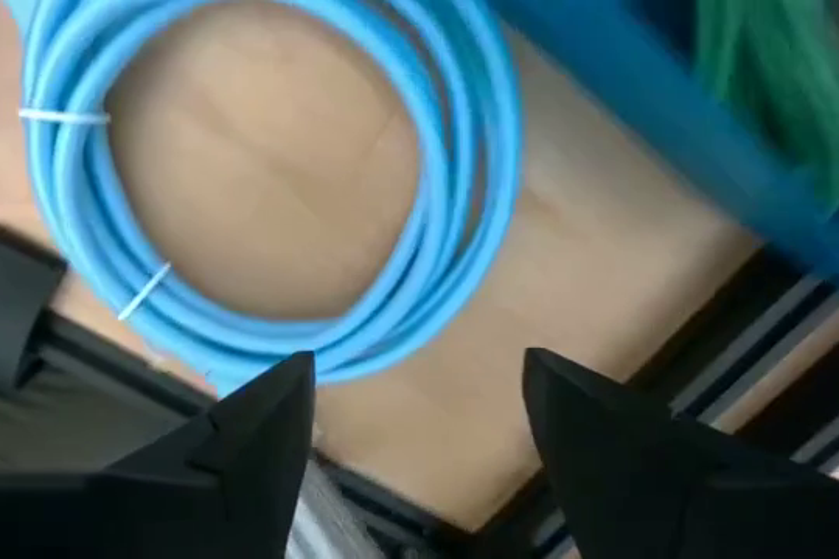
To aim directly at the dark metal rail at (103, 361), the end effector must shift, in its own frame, down.
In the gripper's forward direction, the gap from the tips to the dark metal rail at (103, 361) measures 0.06 m.
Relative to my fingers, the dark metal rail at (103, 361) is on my left.
